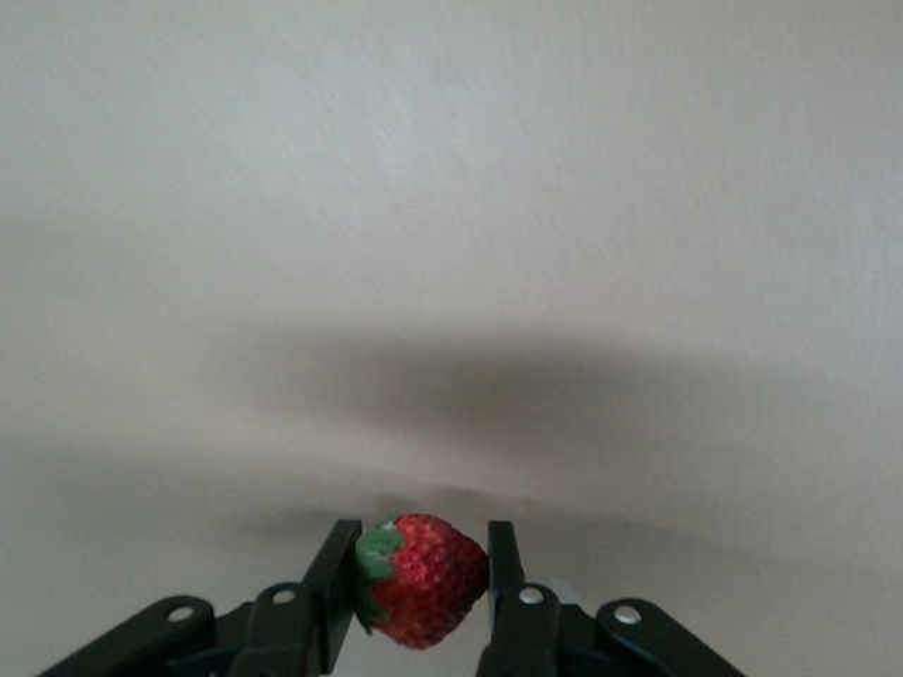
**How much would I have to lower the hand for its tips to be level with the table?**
2.7 centimeters

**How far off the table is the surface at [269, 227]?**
0.0 centimeters

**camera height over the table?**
17.9 centimeters

